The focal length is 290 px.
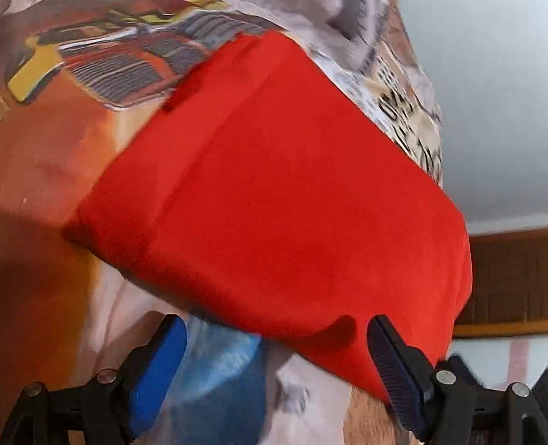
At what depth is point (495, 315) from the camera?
4.441ft

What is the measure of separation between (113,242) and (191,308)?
1.68 inches

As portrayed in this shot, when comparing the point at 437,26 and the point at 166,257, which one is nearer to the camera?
the point at 166,257

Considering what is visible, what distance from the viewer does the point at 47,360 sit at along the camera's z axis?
70mm

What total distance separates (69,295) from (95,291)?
1.2 cm

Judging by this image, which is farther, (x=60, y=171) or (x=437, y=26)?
(x=437, y=26)

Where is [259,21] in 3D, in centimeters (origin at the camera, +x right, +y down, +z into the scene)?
(-1.6, -21.0, 24.1)

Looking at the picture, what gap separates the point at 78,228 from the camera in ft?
0.323

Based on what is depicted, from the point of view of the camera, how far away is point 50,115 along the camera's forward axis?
0.104 metres

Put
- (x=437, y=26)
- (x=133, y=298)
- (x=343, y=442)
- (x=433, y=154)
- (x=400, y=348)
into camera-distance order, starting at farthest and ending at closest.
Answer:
(x=437, y=26) > (x=433, y=154) > (x=343, y=442) > (x=133, y=298) > (x=400, y=348)

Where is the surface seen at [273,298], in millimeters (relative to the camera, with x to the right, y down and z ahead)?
(0, 33, 120)

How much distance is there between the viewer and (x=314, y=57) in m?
0.236

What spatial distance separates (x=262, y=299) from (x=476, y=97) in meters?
1.528

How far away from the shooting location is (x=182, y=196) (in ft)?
0.392

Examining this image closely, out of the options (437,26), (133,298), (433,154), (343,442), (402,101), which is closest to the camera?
(133,298)

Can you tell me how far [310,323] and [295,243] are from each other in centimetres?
3.9

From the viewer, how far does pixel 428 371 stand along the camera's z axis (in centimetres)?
6.8

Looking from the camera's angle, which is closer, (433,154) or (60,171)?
(60,171)

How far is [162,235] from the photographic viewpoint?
0.107 m

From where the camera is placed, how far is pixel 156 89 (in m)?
0.149

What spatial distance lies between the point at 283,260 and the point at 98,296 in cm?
8.4

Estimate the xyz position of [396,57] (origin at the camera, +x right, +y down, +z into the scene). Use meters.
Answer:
(0.228, -0.317, 0.437)

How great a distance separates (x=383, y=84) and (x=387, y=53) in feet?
0.354
